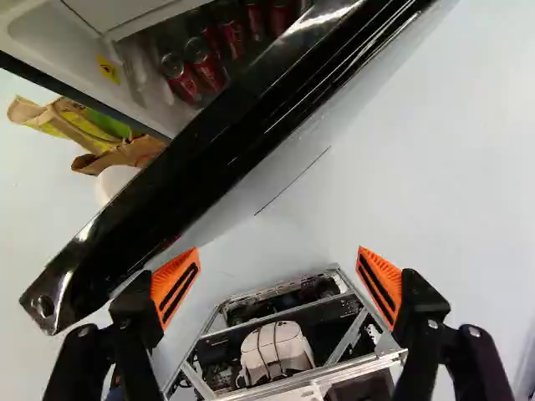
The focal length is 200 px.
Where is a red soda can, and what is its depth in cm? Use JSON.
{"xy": [206, 67], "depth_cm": 40.5}
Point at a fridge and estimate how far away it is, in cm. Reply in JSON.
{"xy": [106, 74], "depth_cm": 24.5}
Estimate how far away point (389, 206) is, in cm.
89.3
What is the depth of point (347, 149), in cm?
88.6
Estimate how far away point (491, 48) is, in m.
0.834
